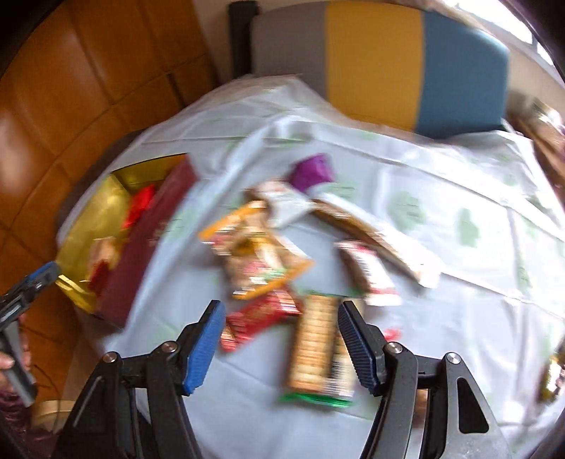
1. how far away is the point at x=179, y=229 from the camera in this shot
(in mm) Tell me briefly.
It's about 284 mm away.
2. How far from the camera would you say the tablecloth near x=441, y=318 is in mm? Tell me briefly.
The depth is 170 mm.
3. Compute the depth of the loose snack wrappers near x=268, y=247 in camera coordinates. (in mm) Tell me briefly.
223 mm, roughly.
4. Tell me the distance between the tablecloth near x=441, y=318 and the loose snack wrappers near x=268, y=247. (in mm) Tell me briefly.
approx 200 mm
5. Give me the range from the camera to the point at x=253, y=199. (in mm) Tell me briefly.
Approximately 281 mm.
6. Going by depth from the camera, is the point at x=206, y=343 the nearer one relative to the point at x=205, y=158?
yep
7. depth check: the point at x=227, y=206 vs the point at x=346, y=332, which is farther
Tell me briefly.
The more distant is the point at x=227, y=206.
